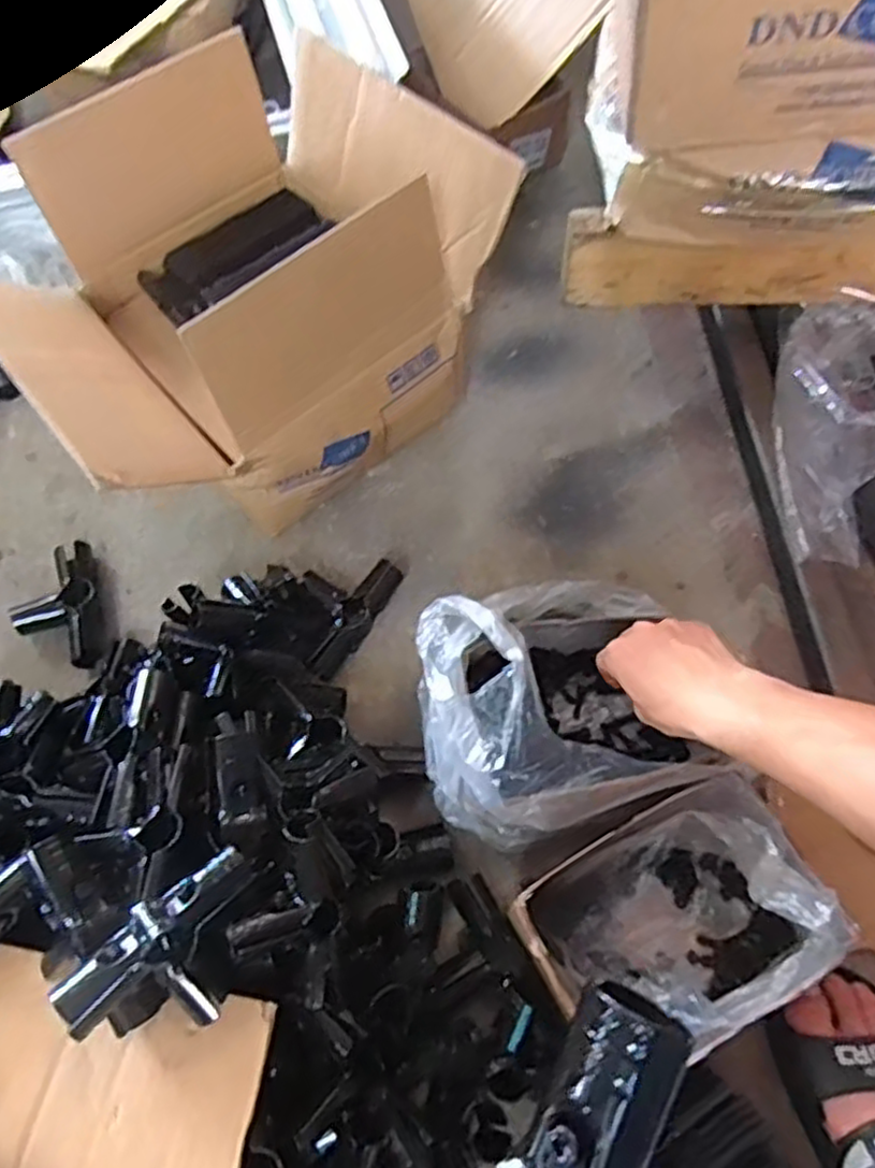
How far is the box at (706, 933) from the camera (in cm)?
56.8
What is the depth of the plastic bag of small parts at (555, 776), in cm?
63.4
